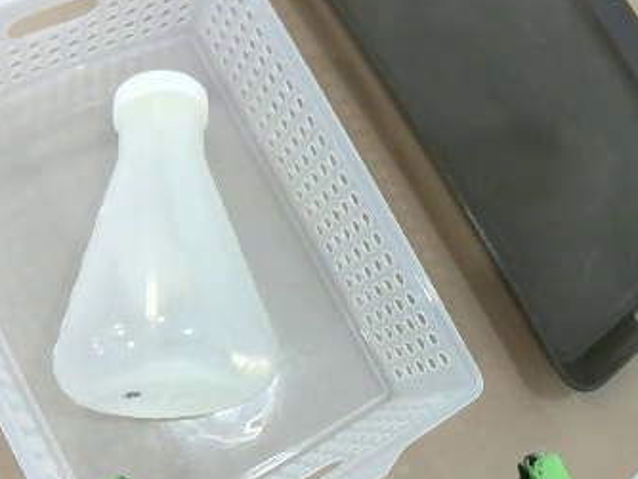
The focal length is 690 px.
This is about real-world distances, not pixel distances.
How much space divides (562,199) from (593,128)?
79 mm

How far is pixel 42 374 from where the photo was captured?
340mm

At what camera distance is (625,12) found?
55.0 centimetres

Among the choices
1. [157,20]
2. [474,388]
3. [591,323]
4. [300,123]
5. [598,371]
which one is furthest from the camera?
[591,323]

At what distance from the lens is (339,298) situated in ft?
1.33

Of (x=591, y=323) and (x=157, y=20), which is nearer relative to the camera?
(x=157, y=20)

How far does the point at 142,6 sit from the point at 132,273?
17.4 cm

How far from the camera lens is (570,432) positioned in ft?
1.44

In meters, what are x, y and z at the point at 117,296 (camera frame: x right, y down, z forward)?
(-0.085, 0.024, 0.283)

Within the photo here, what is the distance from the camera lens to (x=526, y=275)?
456 mm

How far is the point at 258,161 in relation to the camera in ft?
1.37

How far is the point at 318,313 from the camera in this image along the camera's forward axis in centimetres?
40.1

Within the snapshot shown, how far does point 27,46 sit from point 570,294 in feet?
1.26

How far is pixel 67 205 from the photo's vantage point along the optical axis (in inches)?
14.57

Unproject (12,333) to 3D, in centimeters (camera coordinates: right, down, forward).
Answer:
(-16.3, 4.8, 34.0)

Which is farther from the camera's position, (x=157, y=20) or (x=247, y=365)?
(x=157, y=20)

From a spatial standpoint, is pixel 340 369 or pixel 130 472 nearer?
pixel 130 472

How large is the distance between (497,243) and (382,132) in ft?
0.35

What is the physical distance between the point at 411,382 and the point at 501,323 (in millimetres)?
96

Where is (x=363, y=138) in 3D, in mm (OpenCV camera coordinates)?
(29, -66, 448)

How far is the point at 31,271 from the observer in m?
0.35

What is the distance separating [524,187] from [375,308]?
16.6cm

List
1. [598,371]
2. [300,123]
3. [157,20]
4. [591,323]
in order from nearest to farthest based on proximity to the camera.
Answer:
[300,123], [157,20], [598,371], [591,323]
